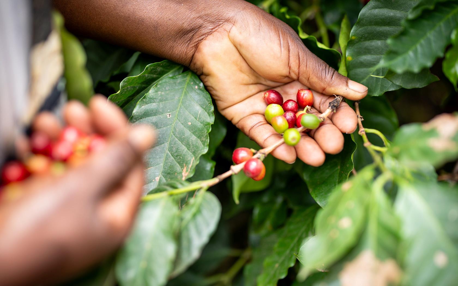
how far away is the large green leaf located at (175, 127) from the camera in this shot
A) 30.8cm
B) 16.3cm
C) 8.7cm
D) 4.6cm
A

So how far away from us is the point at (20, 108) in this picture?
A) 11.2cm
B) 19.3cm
B

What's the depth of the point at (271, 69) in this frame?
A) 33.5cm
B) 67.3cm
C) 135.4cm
A

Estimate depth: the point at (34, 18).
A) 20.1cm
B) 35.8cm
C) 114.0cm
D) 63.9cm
A

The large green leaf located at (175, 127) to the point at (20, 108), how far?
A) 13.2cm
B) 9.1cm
A

